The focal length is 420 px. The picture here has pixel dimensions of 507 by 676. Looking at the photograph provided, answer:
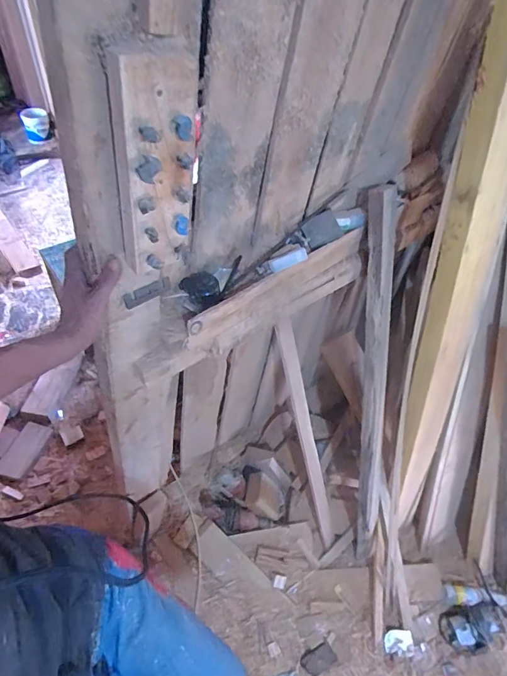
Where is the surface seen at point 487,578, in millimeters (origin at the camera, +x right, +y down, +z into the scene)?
(832, 854, 1482)

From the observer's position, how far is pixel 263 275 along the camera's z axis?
33.68 inches

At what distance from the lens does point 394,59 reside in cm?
78.2

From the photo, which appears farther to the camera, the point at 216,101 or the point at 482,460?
the point at 482,460

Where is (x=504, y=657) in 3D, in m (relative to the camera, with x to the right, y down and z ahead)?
(0.826, 1.049, 1.372)

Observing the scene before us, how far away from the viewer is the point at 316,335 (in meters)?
1.535

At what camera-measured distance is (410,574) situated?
1.466 m

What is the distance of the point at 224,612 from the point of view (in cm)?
130.9

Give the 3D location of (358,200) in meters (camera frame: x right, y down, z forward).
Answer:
(0.244, -0.318, 0.966)

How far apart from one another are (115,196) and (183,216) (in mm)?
91

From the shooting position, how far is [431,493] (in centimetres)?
147.8

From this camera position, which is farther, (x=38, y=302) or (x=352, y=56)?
(x=38, y=302)

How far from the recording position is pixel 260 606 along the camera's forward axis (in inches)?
52.49

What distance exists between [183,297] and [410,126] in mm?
660

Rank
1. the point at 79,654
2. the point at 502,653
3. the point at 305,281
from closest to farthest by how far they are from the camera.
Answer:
the point at 79,654 → the point at 305,281 → the point at 502,653

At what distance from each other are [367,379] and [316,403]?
2.264 feet

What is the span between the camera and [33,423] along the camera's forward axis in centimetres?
173.4

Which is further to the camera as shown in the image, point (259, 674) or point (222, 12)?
point (259, 674)

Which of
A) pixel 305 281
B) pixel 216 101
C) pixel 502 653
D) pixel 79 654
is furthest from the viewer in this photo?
pixel 502 653

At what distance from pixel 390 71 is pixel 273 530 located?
138.5cm

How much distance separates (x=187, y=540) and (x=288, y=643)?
438 millimetres

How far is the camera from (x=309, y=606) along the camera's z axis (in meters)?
1.358

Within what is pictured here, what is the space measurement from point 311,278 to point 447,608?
127.6cm
